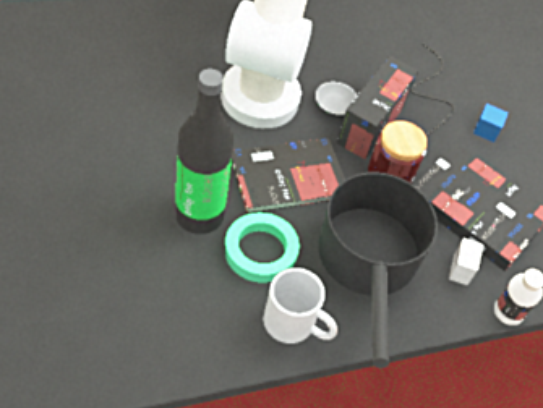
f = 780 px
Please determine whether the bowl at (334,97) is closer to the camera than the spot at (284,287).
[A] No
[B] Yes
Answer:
[A] No
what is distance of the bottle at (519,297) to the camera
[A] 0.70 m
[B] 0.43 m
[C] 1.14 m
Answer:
[C] 1.14 m
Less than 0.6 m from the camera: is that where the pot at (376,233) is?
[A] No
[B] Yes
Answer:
[A] No
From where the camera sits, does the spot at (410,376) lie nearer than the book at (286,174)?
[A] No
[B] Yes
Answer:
[A] No
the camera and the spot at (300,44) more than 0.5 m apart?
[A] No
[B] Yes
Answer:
[B] Yes
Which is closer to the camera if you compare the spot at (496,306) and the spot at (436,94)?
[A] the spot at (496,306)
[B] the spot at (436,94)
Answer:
[A] the spot at (496,306)
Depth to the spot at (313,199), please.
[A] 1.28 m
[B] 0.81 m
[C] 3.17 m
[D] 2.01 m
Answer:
[A] 1.28 m
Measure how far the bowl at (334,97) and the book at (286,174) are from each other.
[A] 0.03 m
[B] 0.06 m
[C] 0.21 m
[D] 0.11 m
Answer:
[C] 0.21 m
